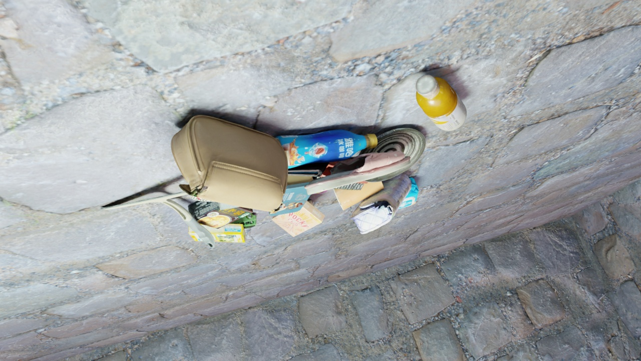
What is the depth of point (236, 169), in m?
0.730
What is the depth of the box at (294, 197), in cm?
109.8
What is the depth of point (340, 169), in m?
1.058
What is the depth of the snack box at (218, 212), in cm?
110.6
